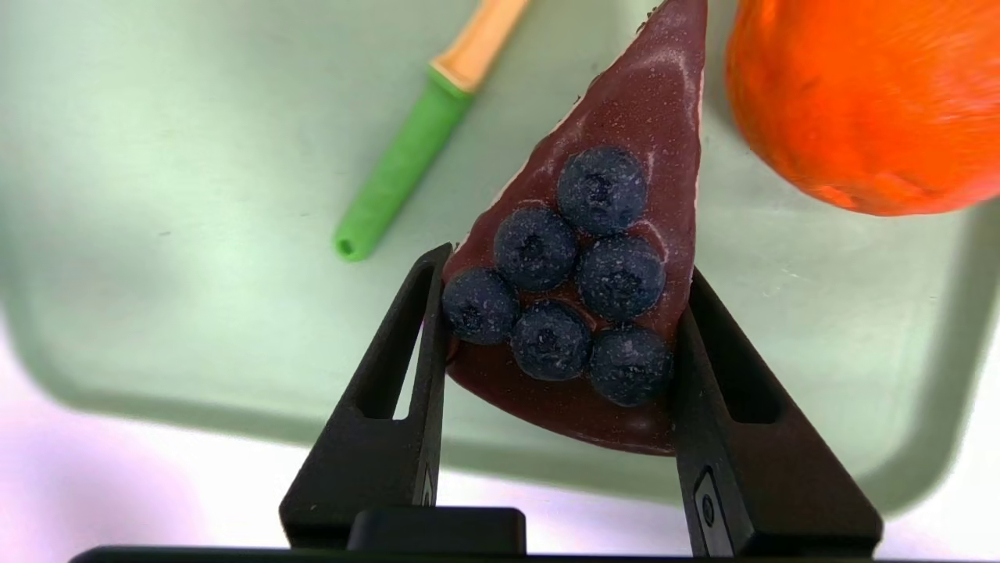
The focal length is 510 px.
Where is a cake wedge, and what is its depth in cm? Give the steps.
Location: (594, 298)
Edge pixels: (490, 206), (695, 228)
Size in pixels = sqrt((695 - 490)^2 + (228 - 206)^2) = 206 px
Physical size ≈ 4.4 cm
Distance from the camera = focal length * physical size / size in pixels = 510 * 4.4 / 206 = 10.9 cm
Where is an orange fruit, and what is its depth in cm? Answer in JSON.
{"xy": [868, 102], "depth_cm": 8.6}
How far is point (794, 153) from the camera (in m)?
0.103
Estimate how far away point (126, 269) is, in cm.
22.0
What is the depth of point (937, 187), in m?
0.092
